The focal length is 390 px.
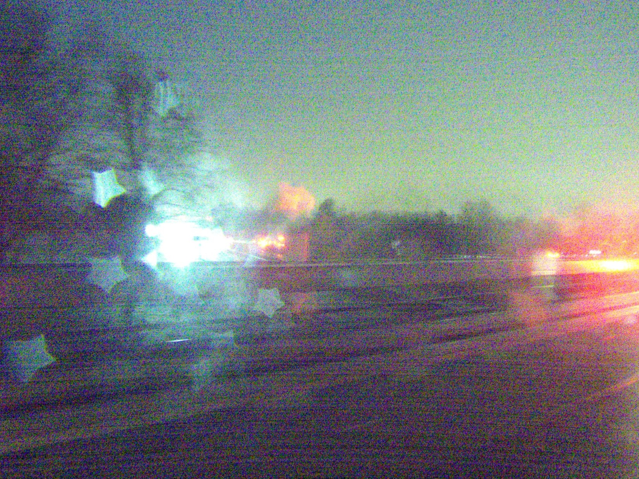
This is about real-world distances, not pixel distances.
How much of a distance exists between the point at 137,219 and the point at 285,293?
2044cm

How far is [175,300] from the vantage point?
2412mm

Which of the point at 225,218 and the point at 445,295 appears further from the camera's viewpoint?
the point at 225,218

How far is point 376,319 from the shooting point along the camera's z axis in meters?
4.60

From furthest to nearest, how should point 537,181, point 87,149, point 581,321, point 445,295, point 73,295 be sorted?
point 87,149 > point 581,321 > point 537,181 > point 445,295 > point 73,295

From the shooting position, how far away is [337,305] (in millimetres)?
3014

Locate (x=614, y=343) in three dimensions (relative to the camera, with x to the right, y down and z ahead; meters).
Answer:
(4.44, 1.52, 5.79)

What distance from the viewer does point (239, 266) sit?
3638 millimetres

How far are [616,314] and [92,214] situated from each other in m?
21.2

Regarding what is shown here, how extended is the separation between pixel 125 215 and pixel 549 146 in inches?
830

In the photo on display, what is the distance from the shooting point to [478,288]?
3926 mm

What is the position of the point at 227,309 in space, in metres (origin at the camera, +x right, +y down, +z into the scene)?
(-0.60, 0.44, 2.58)

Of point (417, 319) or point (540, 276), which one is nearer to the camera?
point (417, 319)

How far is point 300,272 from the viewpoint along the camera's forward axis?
13.1ft

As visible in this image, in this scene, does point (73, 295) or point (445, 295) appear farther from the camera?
point (445, 295)

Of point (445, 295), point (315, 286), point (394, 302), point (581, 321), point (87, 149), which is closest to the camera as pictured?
point (315, 286)

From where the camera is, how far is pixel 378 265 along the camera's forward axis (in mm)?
4387

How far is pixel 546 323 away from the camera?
417cm

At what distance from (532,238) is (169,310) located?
3834mm

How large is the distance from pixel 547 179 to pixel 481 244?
2218 inches

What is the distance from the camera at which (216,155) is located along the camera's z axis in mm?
23560

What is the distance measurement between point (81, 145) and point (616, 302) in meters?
22.7

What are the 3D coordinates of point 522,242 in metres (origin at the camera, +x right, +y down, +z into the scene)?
(2.26, 0.03, 4.31)
